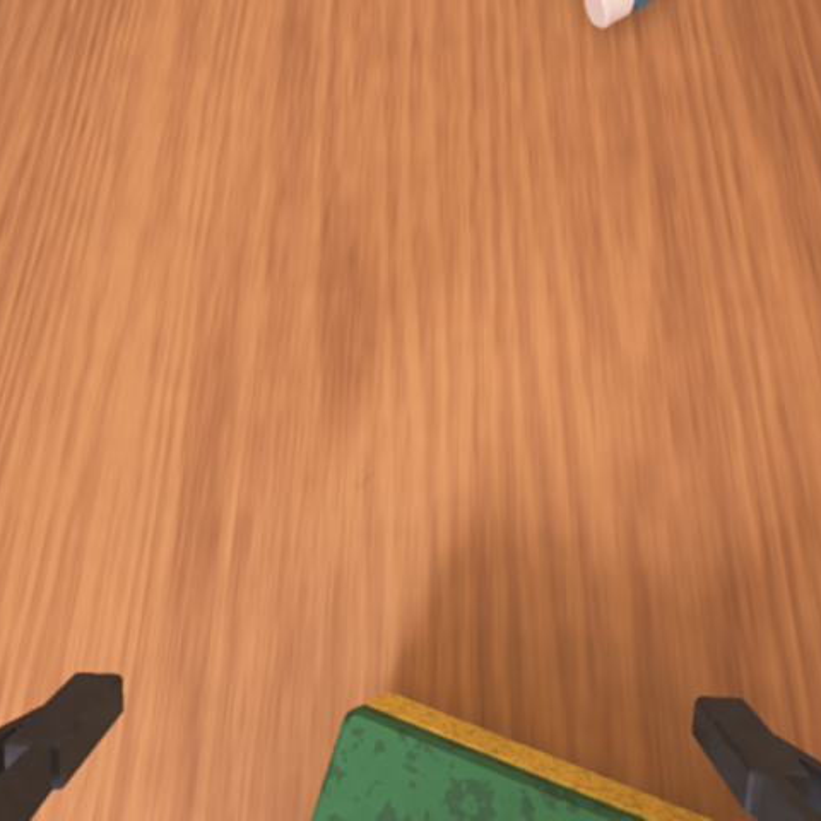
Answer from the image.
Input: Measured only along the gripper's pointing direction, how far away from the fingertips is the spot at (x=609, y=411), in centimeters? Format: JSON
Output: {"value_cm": 3.9}
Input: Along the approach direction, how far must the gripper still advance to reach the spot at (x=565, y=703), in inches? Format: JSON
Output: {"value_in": 0.6}
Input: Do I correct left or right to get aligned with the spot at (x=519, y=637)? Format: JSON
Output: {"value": "right"}
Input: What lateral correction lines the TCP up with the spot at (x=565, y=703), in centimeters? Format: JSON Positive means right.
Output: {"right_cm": 3.1}
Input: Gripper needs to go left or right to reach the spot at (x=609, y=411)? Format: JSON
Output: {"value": "right"}
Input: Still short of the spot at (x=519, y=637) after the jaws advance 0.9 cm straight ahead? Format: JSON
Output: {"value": true}
